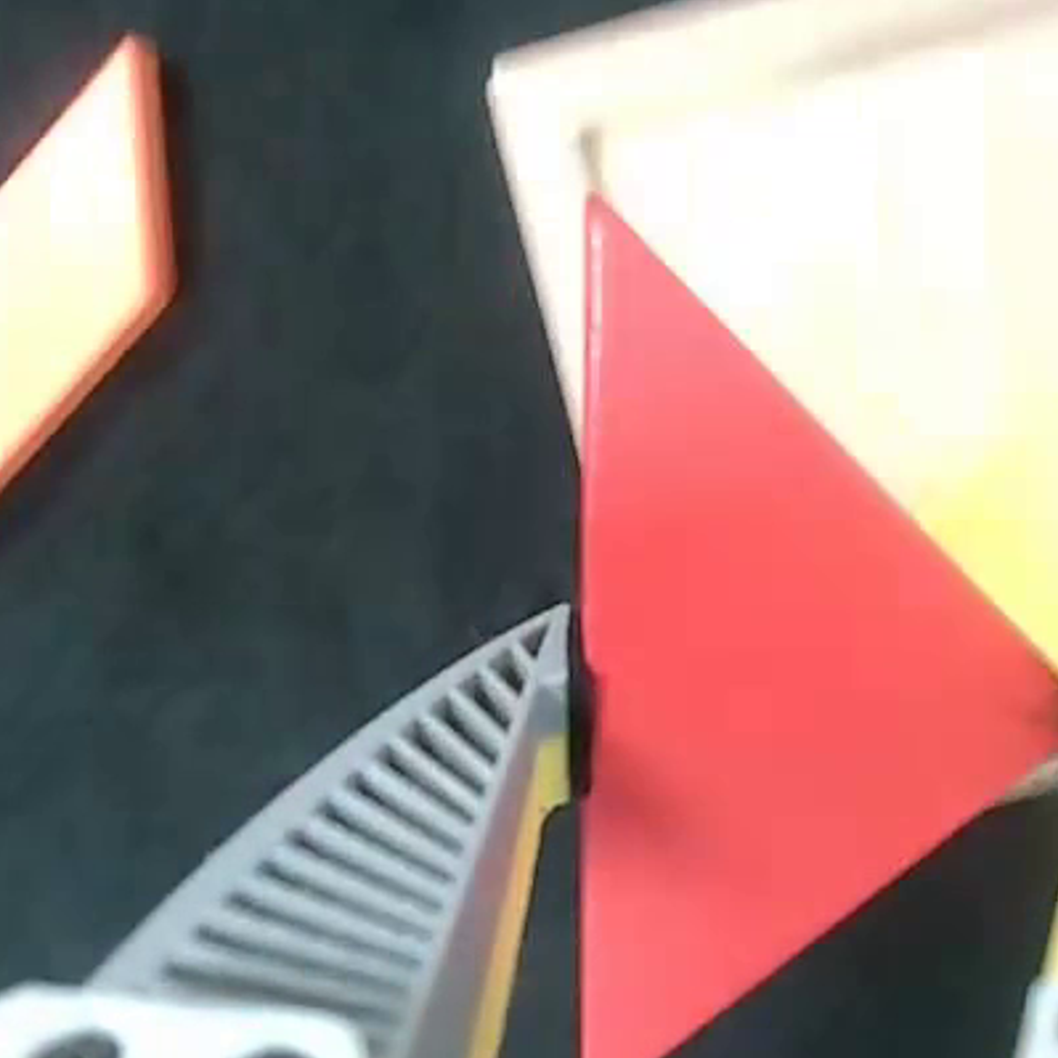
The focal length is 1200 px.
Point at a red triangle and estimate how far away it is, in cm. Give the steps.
Position in the image: (820, 701)
Endpoints: (587, 649), (1030, 649)
Size in the image = 1030 - 587 = 443 px
Real size: about 4.4 cm
Distance = focal length * real size / size in the image = 1200 * 4.4 / 443 = 11.9 cm
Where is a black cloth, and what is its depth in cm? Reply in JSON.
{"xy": [311, 491], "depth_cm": 18.5}
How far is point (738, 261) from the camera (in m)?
0.18
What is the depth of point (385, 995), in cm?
7.9
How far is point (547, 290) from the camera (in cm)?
17.7
